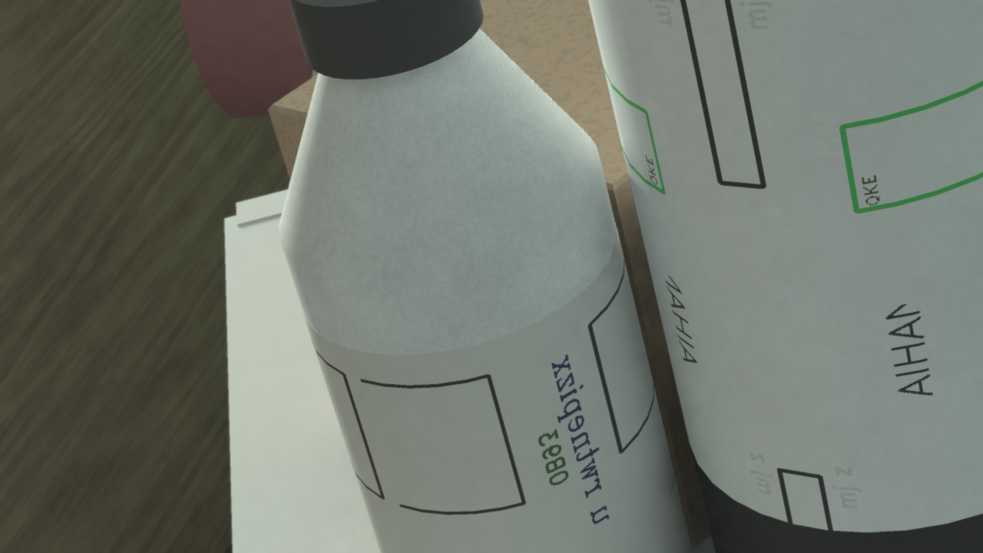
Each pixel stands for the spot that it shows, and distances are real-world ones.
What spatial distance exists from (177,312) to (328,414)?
77.1 centimetres

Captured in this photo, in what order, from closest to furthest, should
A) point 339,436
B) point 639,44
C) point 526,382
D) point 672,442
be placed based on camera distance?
point 639,44
point 526,382
point 672,442
point 339,436

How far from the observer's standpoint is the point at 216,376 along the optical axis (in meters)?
1.327

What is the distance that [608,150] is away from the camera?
42.5 cm

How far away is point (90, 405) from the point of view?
120.0 cm

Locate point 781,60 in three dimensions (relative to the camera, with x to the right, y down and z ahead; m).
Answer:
(0.043, -0.032, 0.340)

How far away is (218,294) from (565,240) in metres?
0.968

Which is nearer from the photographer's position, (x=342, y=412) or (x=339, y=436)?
(x=342, y=412)

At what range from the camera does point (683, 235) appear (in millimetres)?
371

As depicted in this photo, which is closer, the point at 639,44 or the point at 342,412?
the point at 639,44

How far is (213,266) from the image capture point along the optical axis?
1.326 m

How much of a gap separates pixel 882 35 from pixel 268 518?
0.211m

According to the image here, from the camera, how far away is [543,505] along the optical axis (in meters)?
0.396

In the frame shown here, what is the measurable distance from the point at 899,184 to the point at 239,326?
9.99 inches

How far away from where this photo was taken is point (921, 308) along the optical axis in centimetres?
36.1

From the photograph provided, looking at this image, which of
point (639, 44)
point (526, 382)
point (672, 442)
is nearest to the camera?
point (639, 44)

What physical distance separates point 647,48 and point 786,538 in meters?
0.093

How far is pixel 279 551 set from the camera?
1.597 feet

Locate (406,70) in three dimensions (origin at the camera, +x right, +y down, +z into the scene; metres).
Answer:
(-0.013, -0.033, 0.367)

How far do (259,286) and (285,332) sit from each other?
26mm

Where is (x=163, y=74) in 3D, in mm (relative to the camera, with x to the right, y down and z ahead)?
(-181, -112, 1279)

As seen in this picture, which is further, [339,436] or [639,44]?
[339,436]

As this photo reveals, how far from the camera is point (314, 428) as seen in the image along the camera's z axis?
52.3 cm
